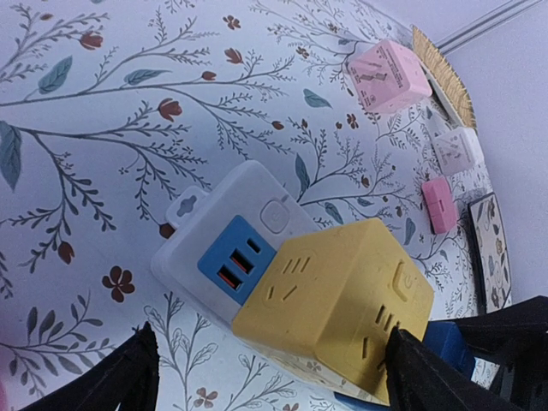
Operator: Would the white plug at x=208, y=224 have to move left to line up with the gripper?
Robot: No.
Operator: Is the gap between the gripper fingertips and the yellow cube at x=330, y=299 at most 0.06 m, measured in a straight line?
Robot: Yes.
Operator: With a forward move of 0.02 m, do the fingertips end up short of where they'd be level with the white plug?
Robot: Yes.
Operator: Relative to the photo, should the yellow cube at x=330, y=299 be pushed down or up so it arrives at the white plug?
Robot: Up.
